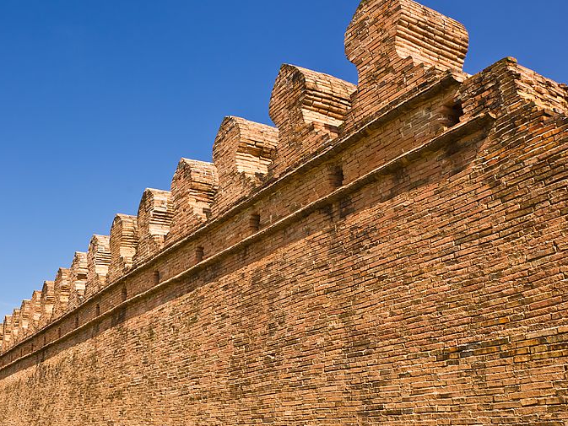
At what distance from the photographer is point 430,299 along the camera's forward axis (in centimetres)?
509

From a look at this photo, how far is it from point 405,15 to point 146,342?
6023 millimetres

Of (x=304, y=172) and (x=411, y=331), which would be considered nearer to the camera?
(x=411, y=331)

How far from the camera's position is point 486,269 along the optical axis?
475cm

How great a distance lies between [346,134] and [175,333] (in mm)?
4001

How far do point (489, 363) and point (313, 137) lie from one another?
304 centimetres

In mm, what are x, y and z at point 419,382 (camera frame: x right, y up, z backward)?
(1025, -1290, -5023)

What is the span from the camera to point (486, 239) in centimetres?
481

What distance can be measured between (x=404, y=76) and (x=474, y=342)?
2393mm

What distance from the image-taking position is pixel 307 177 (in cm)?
680

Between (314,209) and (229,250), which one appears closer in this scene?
(314,209)

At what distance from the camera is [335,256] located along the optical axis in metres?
6.16

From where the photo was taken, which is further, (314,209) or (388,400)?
(314,209)

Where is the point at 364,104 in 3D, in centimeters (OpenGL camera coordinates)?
(75, 102, -619)

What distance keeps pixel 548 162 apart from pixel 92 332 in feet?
31.2

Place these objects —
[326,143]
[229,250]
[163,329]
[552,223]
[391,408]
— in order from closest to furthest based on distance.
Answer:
[552,223], [391,408], [326,143], [229,250], [163,329]

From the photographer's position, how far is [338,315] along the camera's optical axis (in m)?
5.95

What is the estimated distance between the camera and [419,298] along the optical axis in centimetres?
518

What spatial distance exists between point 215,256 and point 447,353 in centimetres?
376

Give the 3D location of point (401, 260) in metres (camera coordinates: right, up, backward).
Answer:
(0.96, -0.39, -5.44)

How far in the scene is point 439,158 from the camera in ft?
17.5

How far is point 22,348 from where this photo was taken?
17570mm

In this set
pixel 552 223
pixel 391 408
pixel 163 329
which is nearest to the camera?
pixel 552 223
